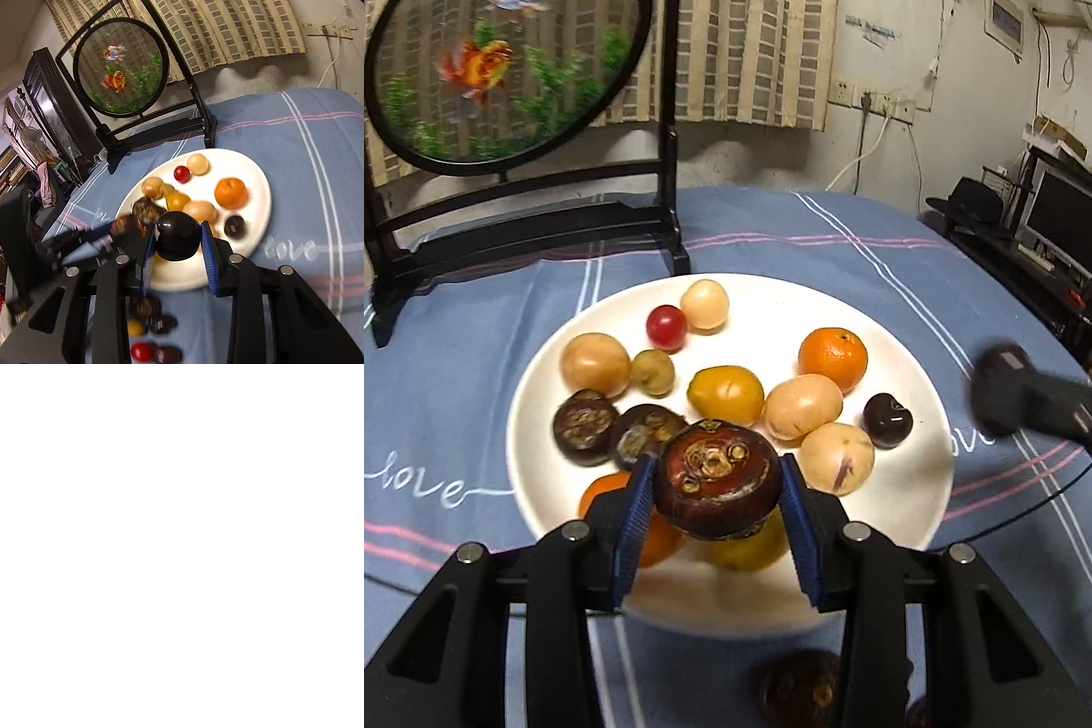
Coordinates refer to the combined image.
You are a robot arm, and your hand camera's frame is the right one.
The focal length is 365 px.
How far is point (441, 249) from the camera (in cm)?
30.3
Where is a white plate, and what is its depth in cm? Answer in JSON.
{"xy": [905, 503], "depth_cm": 16.7}
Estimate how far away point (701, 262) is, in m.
0.367
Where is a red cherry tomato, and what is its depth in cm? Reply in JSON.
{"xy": [666, 328], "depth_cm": 24.6}
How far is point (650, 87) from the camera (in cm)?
70.4
